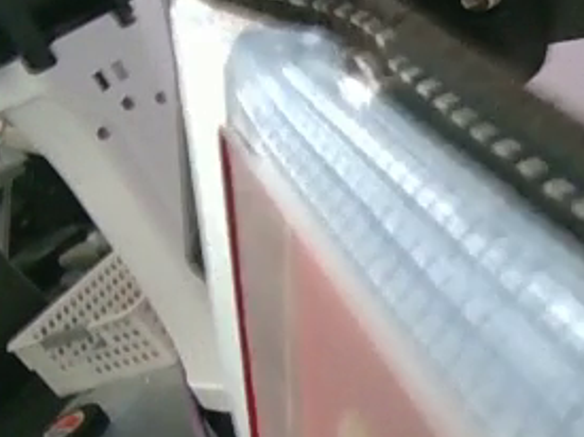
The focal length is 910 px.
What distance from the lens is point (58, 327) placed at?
1.07 metres

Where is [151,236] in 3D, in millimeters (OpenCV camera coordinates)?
(-63, 10, 455)

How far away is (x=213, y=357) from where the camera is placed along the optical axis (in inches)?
18.80

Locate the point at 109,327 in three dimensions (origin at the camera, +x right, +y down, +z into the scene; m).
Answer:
(-0.189, 0.119, 1.027)

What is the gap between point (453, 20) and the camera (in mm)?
159

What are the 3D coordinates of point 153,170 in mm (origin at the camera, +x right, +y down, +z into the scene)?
(-61, -21, 449)

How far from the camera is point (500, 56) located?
16.1 cm

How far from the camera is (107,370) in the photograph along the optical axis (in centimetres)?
104.7

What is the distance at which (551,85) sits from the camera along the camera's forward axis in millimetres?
674

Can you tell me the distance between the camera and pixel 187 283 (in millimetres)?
463

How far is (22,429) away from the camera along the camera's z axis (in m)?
2.13

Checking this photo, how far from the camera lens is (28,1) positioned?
0.42 meters
